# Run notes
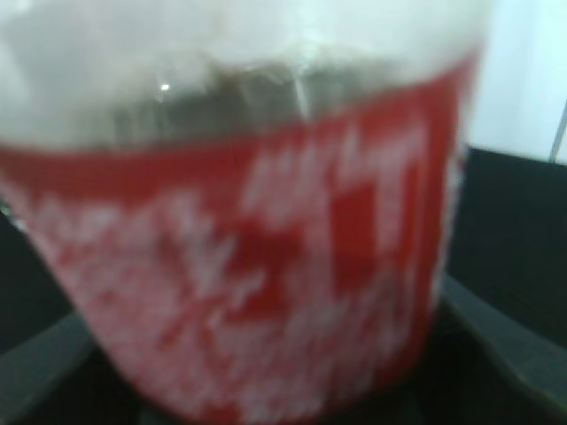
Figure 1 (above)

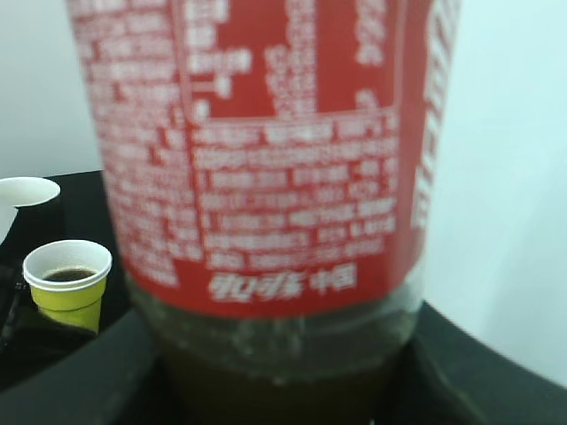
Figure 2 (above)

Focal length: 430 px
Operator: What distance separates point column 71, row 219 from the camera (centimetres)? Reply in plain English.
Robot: Point column 71, row 219 sits 71.1cm from the camera.
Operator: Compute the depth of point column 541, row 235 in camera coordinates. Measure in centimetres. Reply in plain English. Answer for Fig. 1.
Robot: Point column 541, row 235 sits 25.2cm from the camera.
